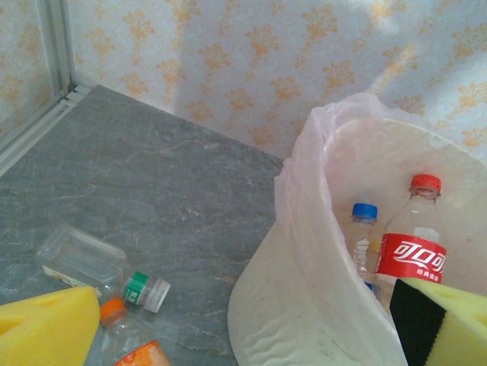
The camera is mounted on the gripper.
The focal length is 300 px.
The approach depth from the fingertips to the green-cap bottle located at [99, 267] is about 21.5 cm.
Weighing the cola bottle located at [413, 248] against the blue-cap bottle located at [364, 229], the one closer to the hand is the cola bottle.
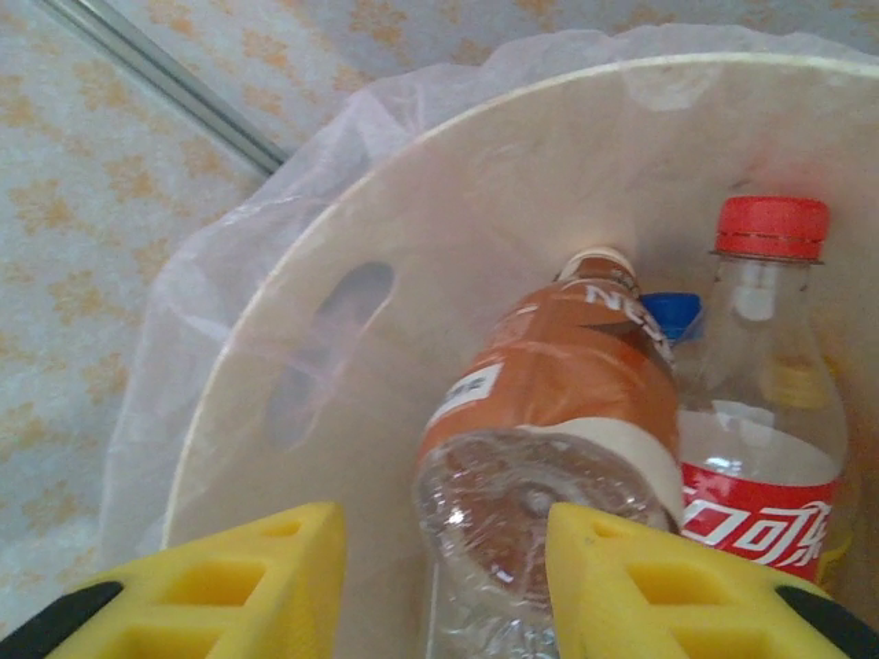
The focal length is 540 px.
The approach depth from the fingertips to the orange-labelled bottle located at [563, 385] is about 3.6 cm.
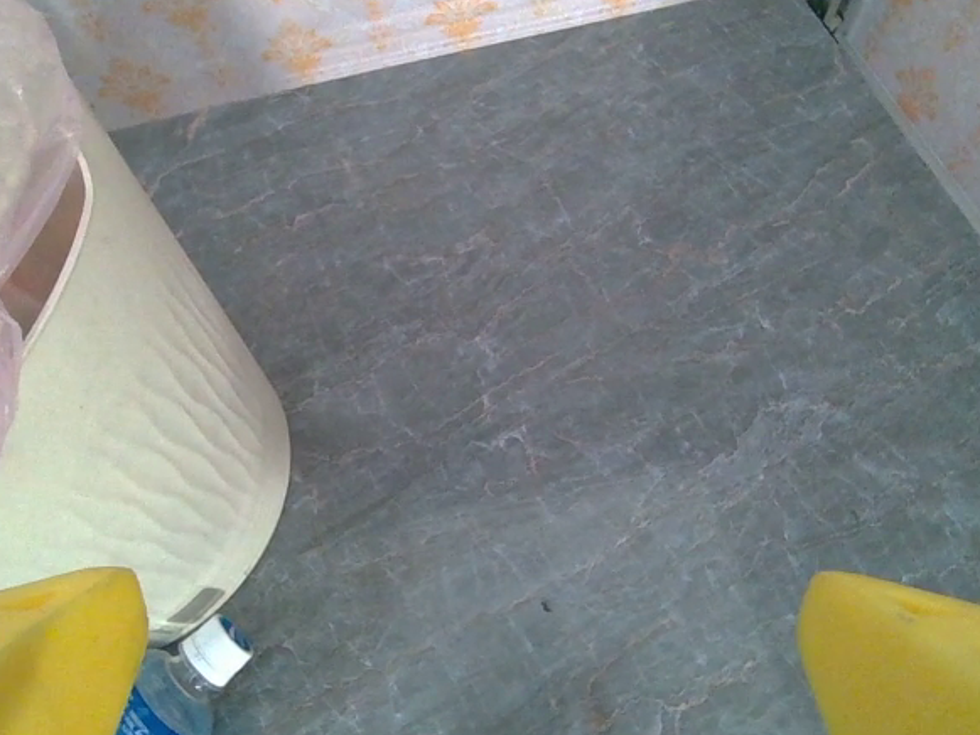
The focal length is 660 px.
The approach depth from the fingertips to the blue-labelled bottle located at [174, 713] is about 14.0 cm.
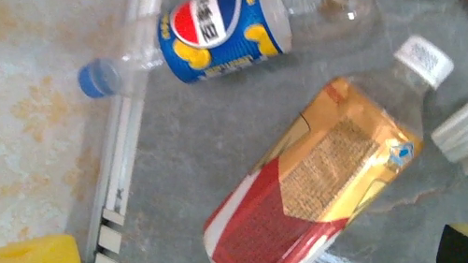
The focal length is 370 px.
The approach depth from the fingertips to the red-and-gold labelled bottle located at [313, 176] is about 9.9 cm.
